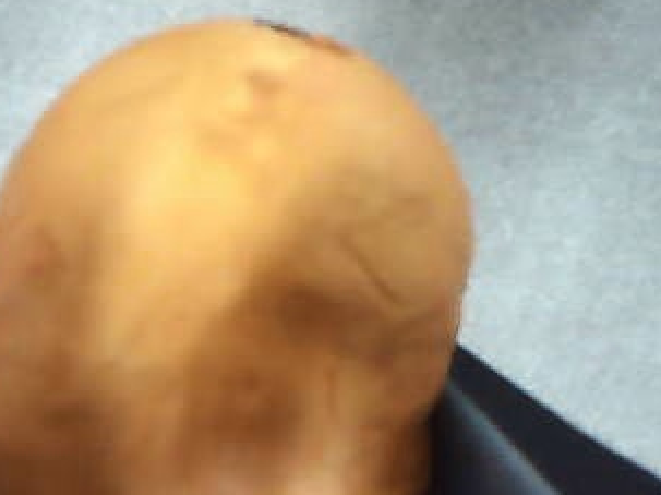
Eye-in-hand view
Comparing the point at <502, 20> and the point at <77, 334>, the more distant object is the point at <502, 20>.
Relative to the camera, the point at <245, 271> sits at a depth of 9.0 centimetres.
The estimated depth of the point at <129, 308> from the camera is 8.9 centimetres.
